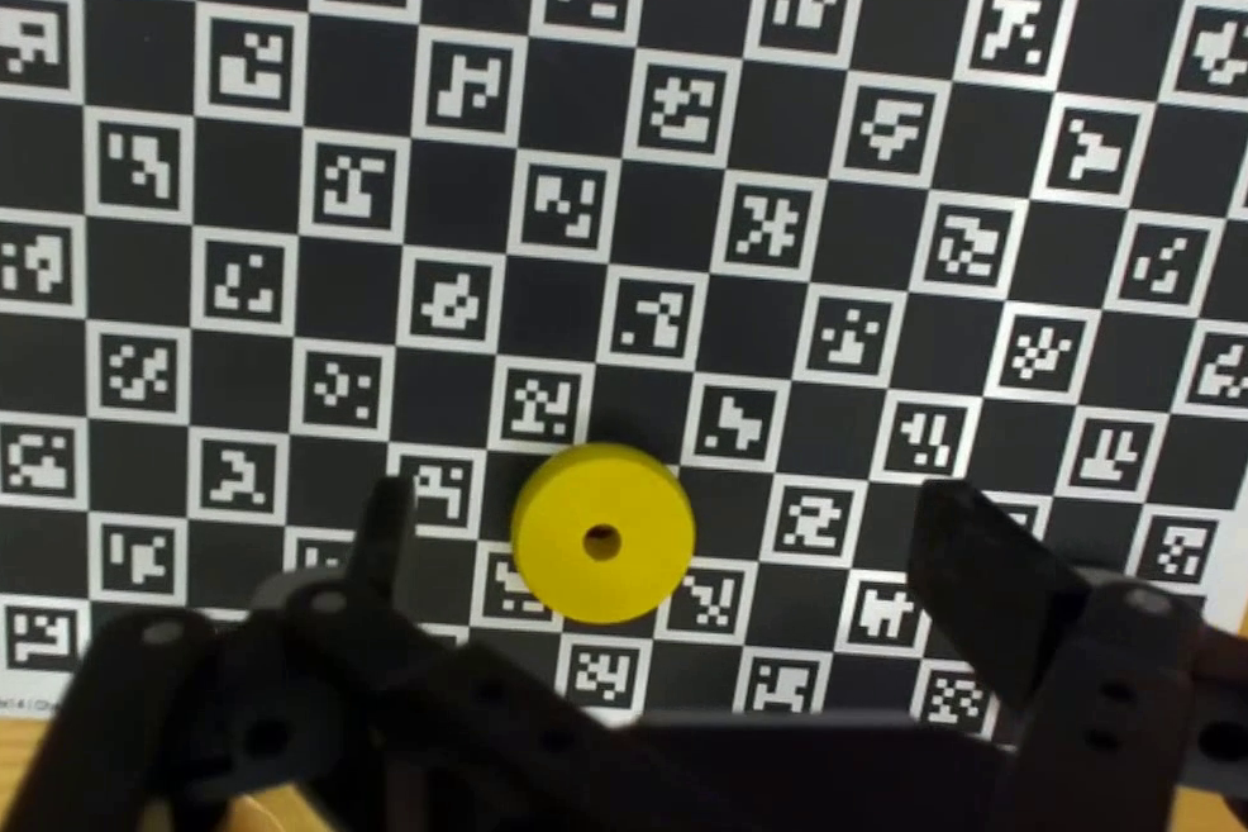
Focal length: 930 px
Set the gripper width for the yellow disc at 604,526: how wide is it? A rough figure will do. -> 4 centimetres
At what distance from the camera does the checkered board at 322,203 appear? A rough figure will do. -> 18 centimetres
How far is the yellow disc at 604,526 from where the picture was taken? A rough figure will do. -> 19 centimetres
